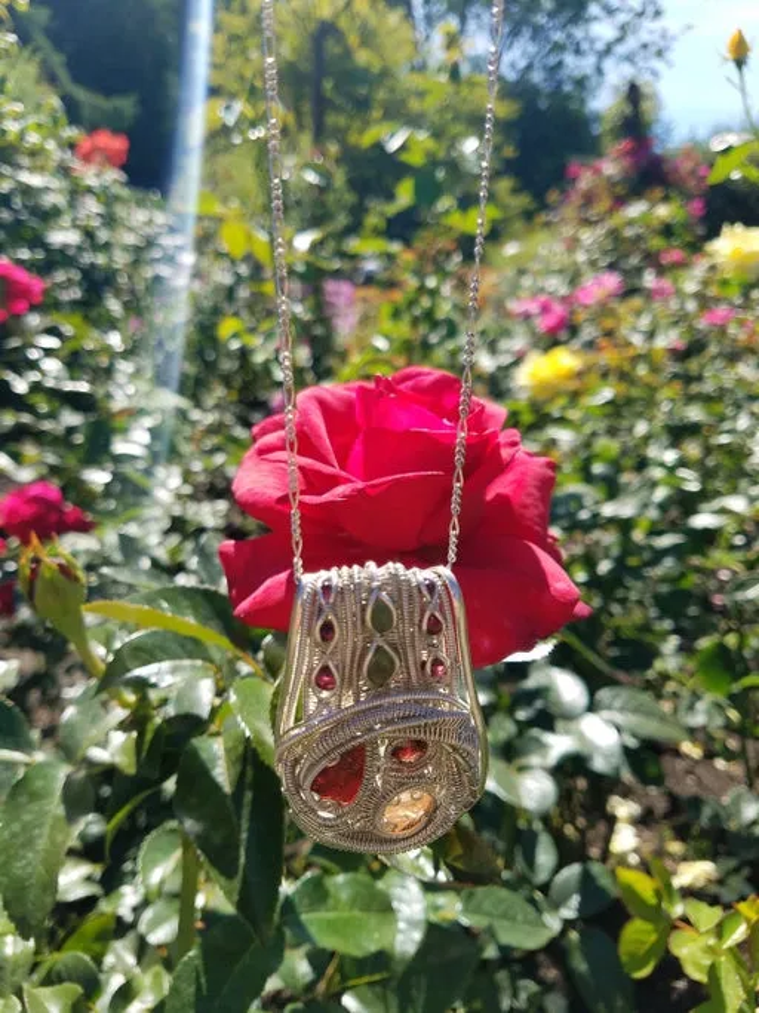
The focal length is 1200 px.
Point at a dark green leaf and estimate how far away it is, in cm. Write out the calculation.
Pixel: (154, 654)
Edges: (107, 666), (217, 648)
Size in pixels = √((217 − 107)² + (666 − 648)²) = 111 px
True size ≈ 3.5 cm
Distance from the camera = focal length × true size ÷ size in pixels = 1200 × 3.5 ÷ 111 = 37.8 cm
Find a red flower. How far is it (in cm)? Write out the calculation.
Pixel: (405, 506)
Edges: (242, 464), (556, 550)
Size in pixels = √((556 − 242)² + (550 − 464)²) = 326 px
True size ≈ 9.2 cm
Distance from the camera = focal length × true size ÷ size in pixels = 1200 × 9.2 ÷ 326 = 33.9 cm
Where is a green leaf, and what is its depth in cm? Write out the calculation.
Pixel: (258, 847)
Edges: (257, 755), (257, 935)
Size in pixels = 935 − 755 = 180 px
True size ≈ 5.0 cm
Distance from the camera = focal length × true size ÷ size in pixels = 1200 × 5.0 ÷ 180 = 33.3 cm
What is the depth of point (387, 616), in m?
0.30
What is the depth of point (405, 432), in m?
0.33
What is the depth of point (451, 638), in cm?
30.8
